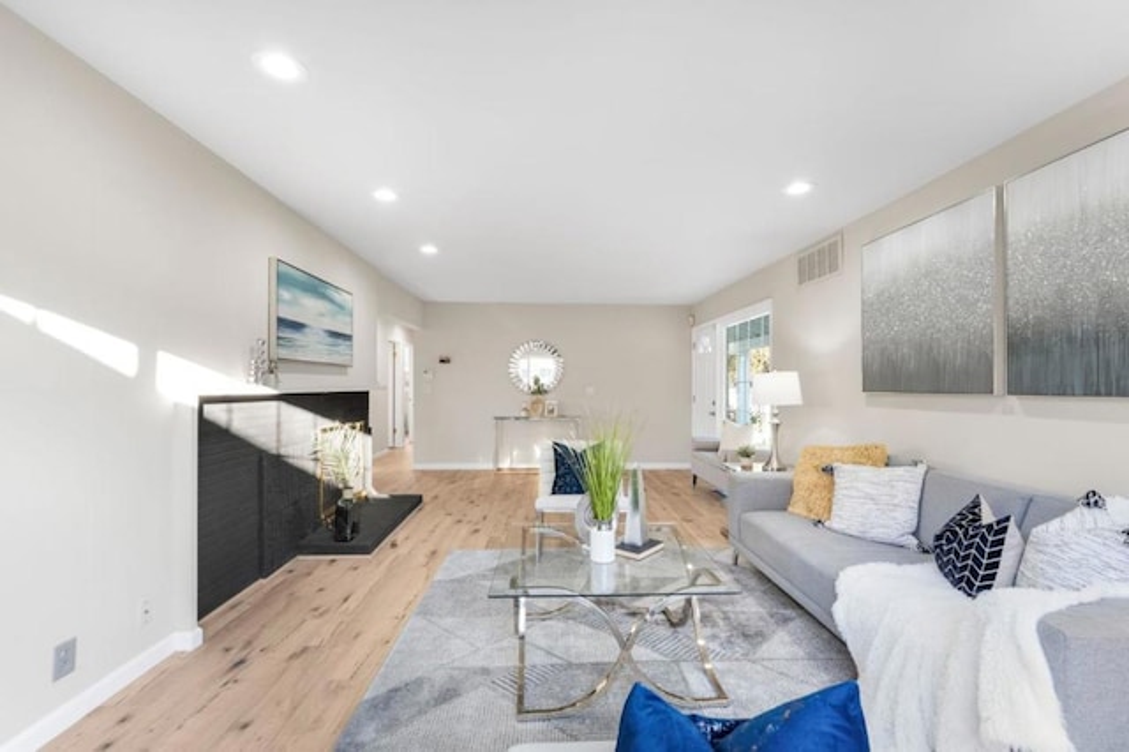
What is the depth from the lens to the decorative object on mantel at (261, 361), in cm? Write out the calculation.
Opposite edges: (262, 338), (259, 384)
Actual size parallel to the image plane ≈ 28.1 cm
Apparent size = √((262 - 259)² + (384 - 338)²) = 46 px
Focal length ≈ 520 px
Distance from the camera = focal length · actual size / apparent size = 520 · 28.1 / 46 = 317.7 cm
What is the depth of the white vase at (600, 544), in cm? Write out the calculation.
Opposite edges: (602, 526), (602, 564)
Actual size parallel to the image plane ≈ 16.6 cm
Apparent size = 564 - 526 = 38 px
Distance from the camera = focal length · actual size / apparent size = 520 · 16.6 / 38 = 227.2 cm
